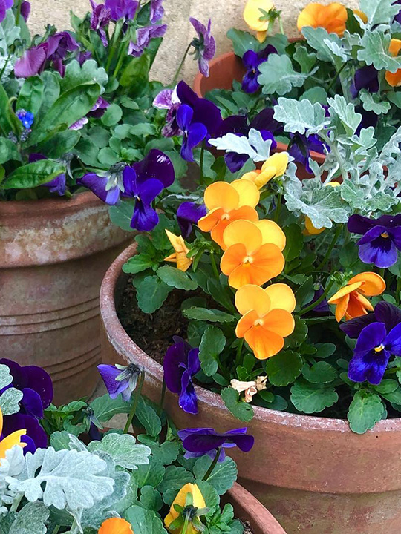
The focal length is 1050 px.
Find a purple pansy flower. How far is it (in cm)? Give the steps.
Location: (182, 372)
Opposite edges: (177, 336), (187, 412)
Apparent size = √((187 − 177)² + (412 − 336)²) = 77 px
Real size ≈ 5.3 cm
Distance = focal length × real size ÷ apparent size = 1050 × 5.3 ÷ 77 = 72.3 cm
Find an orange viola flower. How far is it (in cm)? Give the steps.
Location: (265, 317)
Opposite edges: (263, 359), (269, 285)
Apparent size = √((269 − 263)² + (359 − 285)²) = 74 px
Real size ≈ 4.8 cm
Distance = focal length × real size ÷ apparent size = 1050 × 4.8 ÷ 74 = 68.1 cm
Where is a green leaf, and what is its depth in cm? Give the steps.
Location: (300, 116)
Opposite edges: (274, 106), (325, 124)
Apparent size = √((325 − 274)² + (124 − 106)²) = 54 px
Real size ≈ 3.8 cm
Distance = focal length × real size ÷ apparent size = 1050 × 3.8 ÷ 54 = 73.9 cm
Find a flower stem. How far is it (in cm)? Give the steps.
Location: (134, 403)
Opposite edges: (125, 433), (144, 371)
Apparent size = √((144 − 125)² + (433 − 371)²) = 65 px
Real size ≈ 4.5 cm
Distance = focal length × real size ÷ apparent size = 1050 × 4.5 ÷ 65 = 72.7 cm
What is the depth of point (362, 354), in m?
0.710
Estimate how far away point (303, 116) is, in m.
0.744
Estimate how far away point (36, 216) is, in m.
0.929
